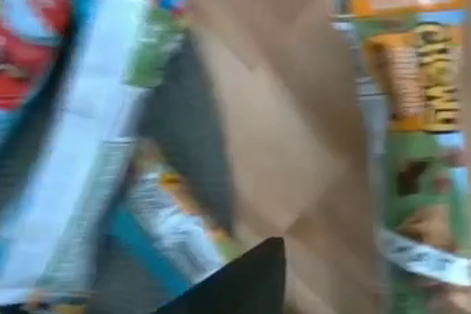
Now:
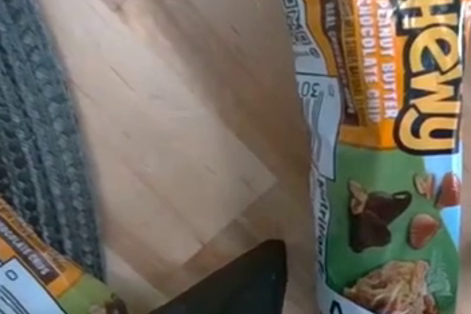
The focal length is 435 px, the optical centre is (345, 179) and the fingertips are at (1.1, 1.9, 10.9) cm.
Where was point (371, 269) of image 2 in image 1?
[410, 210]
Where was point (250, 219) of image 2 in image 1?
[328, 199]
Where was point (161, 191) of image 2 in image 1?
[273, 183]
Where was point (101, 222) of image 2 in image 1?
[234, 201]
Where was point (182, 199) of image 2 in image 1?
[285, 187]
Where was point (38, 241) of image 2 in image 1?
[200, 210]
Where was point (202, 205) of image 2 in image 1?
[298, 190]
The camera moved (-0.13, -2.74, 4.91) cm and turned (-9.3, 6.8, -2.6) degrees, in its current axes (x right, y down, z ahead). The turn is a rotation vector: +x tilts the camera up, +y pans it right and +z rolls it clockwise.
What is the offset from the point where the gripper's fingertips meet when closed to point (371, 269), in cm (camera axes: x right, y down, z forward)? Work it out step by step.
In image 1: (410, 210)
Lens distortion: small
Without the rotation = (410, 210) rotated by (9.3, -6.8, 2.6) degrees = (358, 141)
Parallax in y = 141 − 269 = -128 px
Pixels from centre = 141 − 179 = -38 px
Depth = (focal length × move down − pixels from centre × move ahead) / parallax = (435 × (-2.74) − (-38) × 4.91) / (-128) = (-1191.9 − (-186.58)) / (-128) = -1005.32 / (-128) = 7.9 cm
Right of the camera = (x − centre x) × depth / focal length = (371 − 345) × 7.9 / 435 = 0.5 cm
Down from the camera = (y − centre y) × depth / focal length = (269 − 179) × 7.9 / 435 = 1.6 cm
From the fingertips = (right, down, depth) − fingertips = (0.5, 1.6, 7.9) − (1.1, 1.9, 10.9) = (-0.6, -0.3, -3.0) cm
If I closed now, would that point be between the fingertips? maybe
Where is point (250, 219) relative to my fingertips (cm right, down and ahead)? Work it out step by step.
In image 1: (328, 199)
Lens distortion: small
Without the rotation = (328, 199) rotated by (9.3, -6.8, 2.6) degrees = (276, 126)
Parallax in y = 126 − 219 = -93 px
Pixels from centre = 126 − 179 = -53 px
Depth = (focal length × move down − pixels from centre × move ahead) / parallax = (435 × (-2.74) − (-53) × 4.91) / (-93) = (-1191.9 − (-260.23)) / (-93) = -931.67 / (-93) = 10.0 cm
Right of the camera = (x − centre x) × depth / focal length = (250 − 345) × 10.0 / 435 = -2.2 cm
Down from the camera = (y − centre y) × depth / focal length = (219 − 179) × 10.0 / 435 = 0.9 cm
From the fingertips = (right, down, depth) − fingertips = (-2.2, 0.9, 10.0) − (1.1, 1.9, 10.9) = (-3.3, -1.0, -0.9) cm
If I closed now, would that point be between the fingertips? maybe
